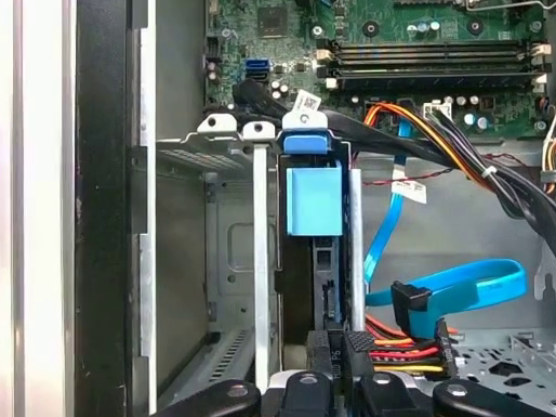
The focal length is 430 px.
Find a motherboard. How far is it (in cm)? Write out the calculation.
Position in the image: (345, 12)
Edges: (208, 30), (545, 30)
Size in the image = 545 - 208 = 337 px
Actual size ~ 24.3 cm
Distance from the camera = focal length * actual size / size in the image = 430 * 24.3 / 337 = 31.0 cm
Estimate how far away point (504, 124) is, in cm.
30.4
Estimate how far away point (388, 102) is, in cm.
29.7
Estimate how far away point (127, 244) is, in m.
0.15
